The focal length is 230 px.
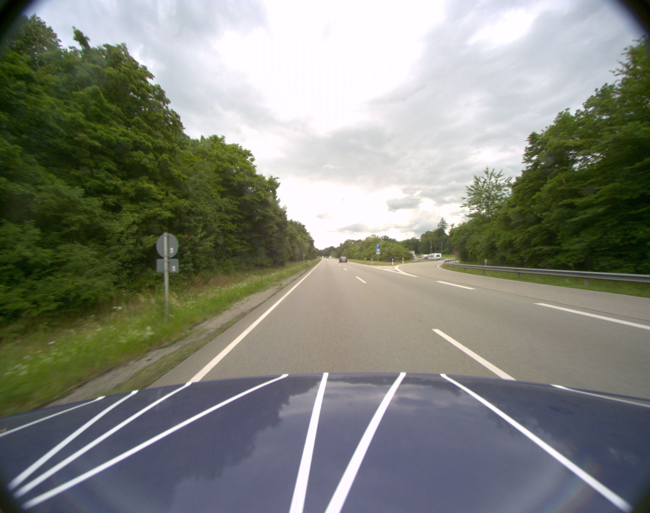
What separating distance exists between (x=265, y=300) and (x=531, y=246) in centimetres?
1910

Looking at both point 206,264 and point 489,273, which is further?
point 489,273

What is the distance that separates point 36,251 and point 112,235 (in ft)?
7.13

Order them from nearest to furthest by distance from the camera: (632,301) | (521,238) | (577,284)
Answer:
(632,301) < (577,284) < (521,238)

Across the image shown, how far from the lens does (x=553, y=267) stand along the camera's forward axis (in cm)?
1474

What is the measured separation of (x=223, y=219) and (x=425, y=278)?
14.8 meters

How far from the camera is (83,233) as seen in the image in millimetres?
7761

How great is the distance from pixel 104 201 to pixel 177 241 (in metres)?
3.21

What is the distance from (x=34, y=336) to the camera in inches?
230

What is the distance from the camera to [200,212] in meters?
12.3

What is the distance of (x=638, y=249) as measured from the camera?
11040 millimetres

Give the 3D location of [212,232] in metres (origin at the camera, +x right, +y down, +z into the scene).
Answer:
(-7.00, -1.63, 14.09)

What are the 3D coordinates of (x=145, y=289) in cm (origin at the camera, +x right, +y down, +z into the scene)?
(-789, 135, 997)

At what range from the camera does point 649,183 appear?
33.3ft

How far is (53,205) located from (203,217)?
6.19 m

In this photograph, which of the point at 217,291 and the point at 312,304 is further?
the point at 217,291

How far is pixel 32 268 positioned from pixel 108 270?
1984 mm

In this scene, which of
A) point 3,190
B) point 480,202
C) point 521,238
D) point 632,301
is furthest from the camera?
point 480,202

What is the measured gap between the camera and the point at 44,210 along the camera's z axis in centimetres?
713

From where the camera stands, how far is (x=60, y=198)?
6.68 metres

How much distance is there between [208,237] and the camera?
45.5 feet

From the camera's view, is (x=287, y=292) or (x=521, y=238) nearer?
(x=287, y=292)

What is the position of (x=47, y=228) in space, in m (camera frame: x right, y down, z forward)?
(-9.32, -1.03, 7.62)
